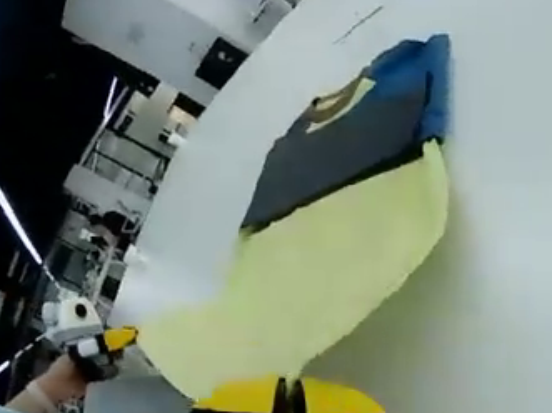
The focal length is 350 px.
Question: What's the camera's distance to the surface at 199,262? Give it in m. Tell me briefly.
Answer: The camera is 0.66m from the surface at 199,262.

Question: What's the camera's distance to the surface at 471,388? Give it in m. Tell me briefly.
Answer: The camera is 0.16m from the surface at 471,388.

Question: What's the camera's distance to the surface at 179,34? Give it in m. Tell me briefly.
Answer: The camera is 2.71m from the surface at 179,34.

Question: What's the camera's distance to the surface at 80,25? Give it in m. Tell me briefly.
Answer: The camera is 2.80m from the surface at 80,25.

Question: What's the camera's distance to the surface at 60,252? Give it in m. Tell me briefly.
Answer: The camera is 5.31m from the surface at 60,252.

Question: What's the camera's distance to the surface at 159,17? Give it in m. Tell me briefly.
Answer: The camera is 2.60m from the surface at 159,17.

Question: Depth estimate for the surface at 517,25, please. Give it in m. Tell me briefly.
Answer: Looks like 0.22m.

